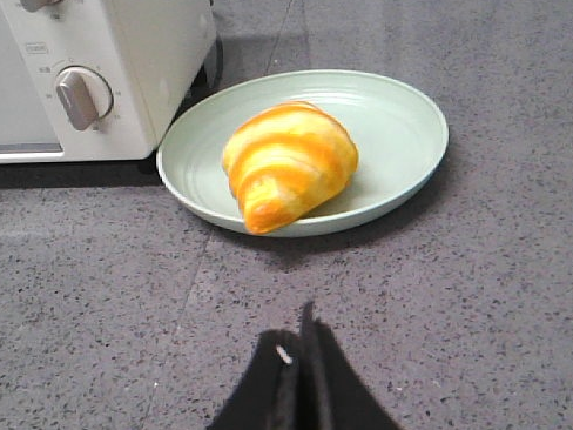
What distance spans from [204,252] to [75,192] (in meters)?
0.130

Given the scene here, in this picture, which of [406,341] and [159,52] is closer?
[406,341]

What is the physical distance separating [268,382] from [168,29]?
373 mm

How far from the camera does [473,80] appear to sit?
19.10 inches

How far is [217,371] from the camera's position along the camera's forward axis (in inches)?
11.03

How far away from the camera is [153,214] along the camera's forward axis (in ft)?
1.271

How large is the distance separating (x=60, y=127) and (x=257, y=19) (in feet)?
1.129

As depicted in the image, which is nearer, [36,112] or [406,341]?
[406,341]

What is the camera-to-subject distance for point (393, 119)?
1.400 feet

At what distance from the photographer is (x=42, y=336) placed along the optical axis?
312 mm

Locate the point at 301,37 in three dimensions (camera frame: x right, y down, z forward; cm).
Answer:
(1.5, -18.6, 60.4)

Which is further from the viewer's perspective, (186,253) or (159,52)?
(159,52)

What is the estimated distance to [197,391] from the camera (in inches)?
10.75

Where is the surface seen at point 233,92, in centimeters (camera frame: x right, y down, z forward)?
(-4.2, -9.7, 45.8)

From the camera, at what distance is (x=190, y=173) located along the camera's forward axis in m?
0.405

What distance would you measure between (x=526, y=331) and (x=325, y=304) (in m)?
0.098

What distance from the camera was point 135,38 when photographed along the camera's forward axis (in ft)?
1.193
